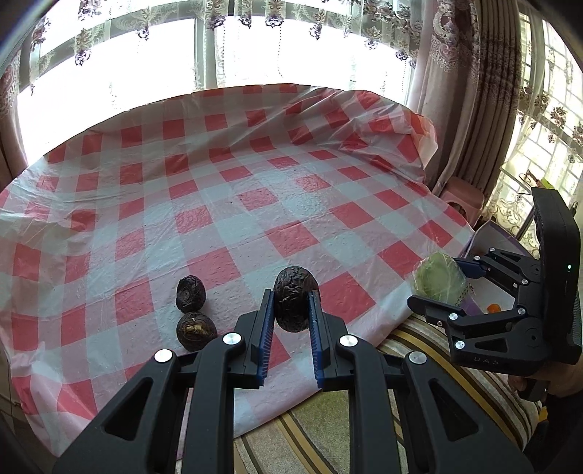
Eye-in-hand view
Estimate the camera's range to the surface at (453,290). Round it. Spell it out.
six inches

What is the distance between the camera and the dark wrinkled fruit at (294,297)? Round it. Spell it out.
five inches

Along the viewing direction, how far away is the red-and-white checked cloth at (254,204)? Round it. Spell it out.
fourteen inches

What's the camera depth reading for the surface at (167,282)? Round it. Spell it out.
nine inches

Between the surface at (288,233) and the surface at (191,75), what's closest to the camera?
the surface at (288,233)

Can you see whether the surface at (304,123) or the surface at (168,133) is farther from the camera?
the surface at (304,123)

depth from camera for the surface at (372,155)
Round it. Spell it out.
nineteen inches

